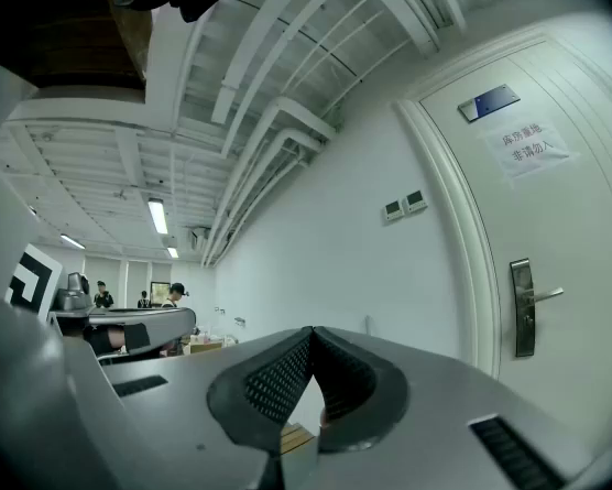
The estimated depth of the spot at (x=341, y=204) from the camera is 3.5 feet.
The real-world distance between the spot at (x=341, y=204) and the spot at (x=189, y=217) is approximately 9.9 feet.
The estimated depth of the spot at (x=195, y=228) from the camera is 10.5 feet.
